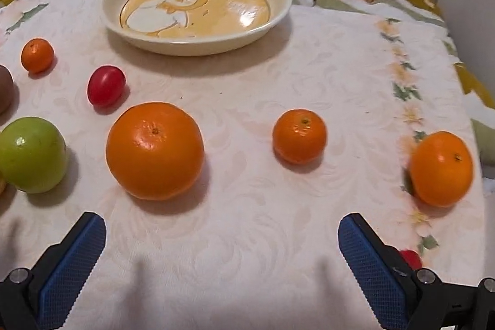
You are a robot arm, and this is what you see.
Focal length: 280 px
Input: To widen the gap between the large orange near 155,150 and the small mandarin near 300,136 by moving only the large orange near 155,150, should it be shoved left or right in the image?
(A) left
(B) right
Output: A
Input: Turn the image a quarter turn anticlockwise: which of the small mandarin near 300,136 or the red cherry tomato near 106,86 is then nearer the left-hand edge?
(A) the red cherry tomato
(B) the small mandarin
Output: A
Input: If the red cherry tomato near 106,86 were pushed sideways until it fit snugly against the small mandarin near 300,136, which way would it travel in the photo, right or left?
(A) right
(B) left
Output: A
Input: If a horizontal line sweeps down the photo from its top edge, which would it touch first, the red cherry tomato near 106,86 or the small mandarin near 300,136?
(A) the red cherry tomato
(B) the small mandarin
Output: A
